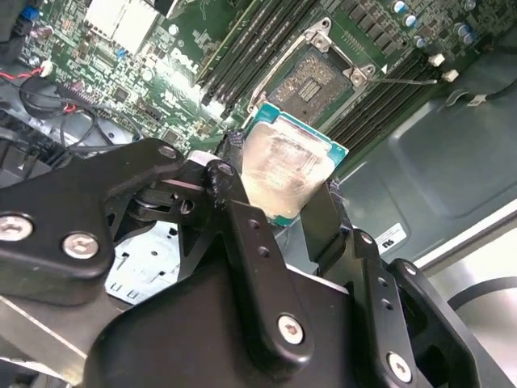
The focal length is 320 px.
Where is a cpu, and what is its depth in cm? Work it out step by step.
Pixel: (288, 171)
Edges: (243, 145), (316, 189)
Apparent span = sqrt((316 - 243)**2 + (189 - 145)**2) = 85 px
True span ~ 4.0 cm
Distance from the camera = focal length * true span / apparent span = 320 * 4.0 / 85 = 15.1 cm
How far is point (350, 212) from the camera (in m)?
0.300
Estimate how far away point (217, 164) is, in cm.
11.4
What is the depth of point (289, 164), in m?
0.143
